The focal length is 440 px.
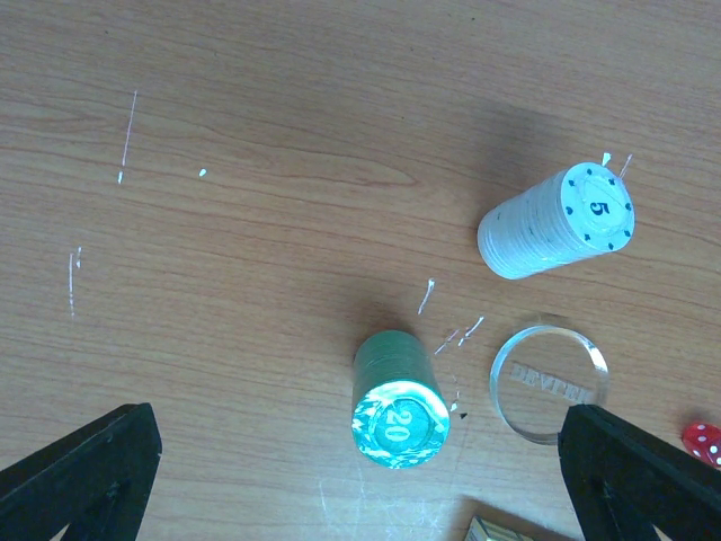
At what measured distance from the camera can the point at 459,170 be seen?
0.228m

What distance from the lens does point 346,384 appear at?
0.732ft

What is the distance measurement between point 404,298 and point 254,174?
0.322ft

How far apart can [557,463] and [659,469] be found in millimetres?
194

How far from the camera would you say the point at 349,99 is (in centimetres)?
22.3

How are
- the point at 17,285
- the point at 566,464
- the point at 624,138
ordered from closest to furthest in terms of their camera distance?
the point at 566,464 → the point at 17,285 → the point at 624,138

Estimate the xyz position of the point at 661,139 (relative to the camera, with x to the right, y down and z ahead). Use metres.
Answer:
(0.166, -0.073, 0.236)

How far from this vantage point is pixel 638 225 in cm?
23.6

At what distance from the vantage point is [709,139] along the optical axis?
23.9cm

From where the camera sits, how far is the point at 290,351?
22.1 centimetres

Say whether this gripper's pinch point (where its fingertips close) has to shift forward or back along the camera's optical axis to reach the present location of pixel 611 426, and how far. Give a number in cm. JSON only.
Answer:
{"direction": "back", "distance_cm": 1.7}

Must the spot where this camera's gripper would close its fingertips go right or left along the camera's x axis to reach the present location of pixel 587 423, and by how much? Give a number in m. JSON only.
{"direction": "right", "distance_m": 0.044}

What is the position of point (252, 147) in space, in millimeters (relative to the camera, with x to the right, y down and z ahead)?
(-52, -63, 219)

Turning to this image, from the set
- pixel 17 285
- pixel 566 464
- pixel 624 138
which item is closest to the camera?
pixel 566 464

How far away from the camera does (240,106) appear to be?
0.219 meters

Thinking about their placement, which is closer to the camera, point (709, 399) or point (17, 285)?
point (17, 285)

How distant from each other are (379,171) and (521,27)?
4.27 inches

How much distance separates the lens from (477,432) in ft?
0.752

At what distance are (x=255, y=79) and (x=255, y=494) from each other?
208mm

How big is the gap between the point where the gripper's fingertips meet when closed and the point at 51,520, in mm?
55

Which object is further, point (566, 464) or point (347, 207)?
point (347, 207)

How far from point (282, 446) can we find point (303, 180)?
13.4 centimetres

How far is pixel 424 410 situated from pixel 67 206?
19.2 cm

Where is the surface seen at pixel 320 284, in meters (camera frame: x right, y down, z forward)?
(-0.018, 0.006, 0.222)

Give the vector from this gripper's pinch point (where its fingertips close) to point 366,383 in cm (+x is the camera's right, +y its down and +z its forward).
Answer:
(0.3, 1.0, 7.9)

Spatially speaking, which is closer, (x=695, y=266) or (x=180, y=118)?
(x=180, y=118)

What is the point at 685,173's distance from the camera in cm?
23.8
